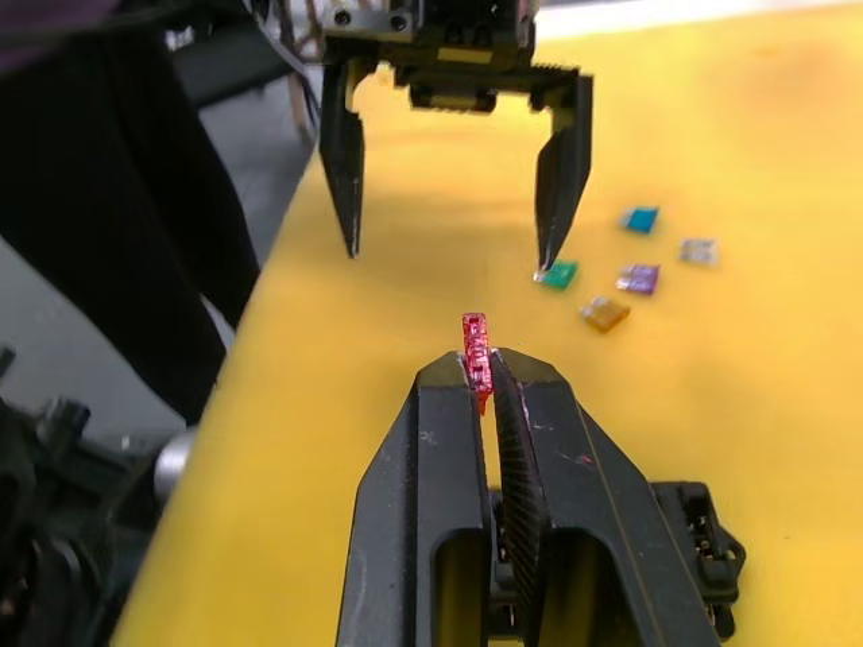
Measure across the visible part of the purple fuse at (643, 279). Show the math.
Physical size ~ 1.9 cm
Edge pixels: (618, 278), (657, 281)
Apparent size = sqrt((657 - 618)**2 + (281 - 278)**2) = 39 px
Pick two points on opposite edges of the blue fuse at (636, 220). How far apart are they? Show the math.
Physical size ~ 1.8 cm
Edge pixels: (622, 220), (656, 220)
Apparent size = 656 - 622 = 34 px
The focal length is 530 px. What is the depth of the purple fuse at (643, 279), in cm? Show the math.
Depth = focal length * physical size / apparent size = 530 * 1.9 / 39 = 25.8 cm
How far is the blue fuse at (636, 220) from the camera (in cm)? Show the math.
Depth = focal length * physical size / apparent size = 530 * 1.8 / 34 = 28.1 cm
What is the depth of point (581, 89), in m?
0.193
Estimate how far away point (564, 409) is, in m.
0.073
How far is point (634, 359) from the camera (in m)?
0.243
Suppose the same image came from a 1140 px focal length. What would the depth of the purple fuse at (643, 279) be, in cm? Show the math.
Depth = focal length * physical size / apparent size = 1140 * 1.9 / 39 = 55.5 cm
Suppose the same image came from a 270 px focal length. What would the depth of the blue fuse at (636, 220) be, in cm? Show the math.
Depth = focal length * physical size / apparent size = 270 * 1.8 / 34 = 14.3 cm
